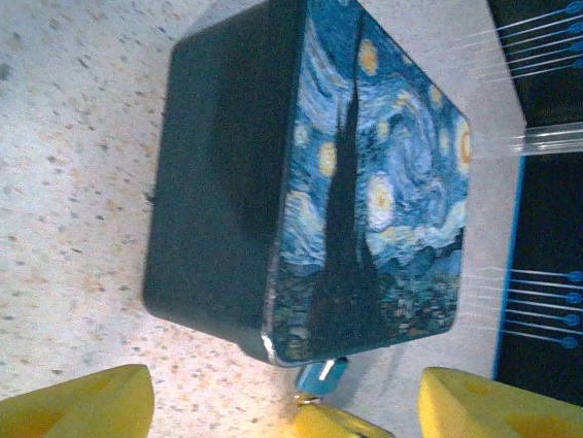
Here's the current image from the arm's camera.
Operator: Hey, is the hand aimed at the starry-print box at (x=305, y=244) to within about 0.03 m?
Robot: yes
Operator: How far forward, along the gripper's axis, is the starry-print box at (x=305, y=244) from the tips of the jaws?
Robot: 0.046 m
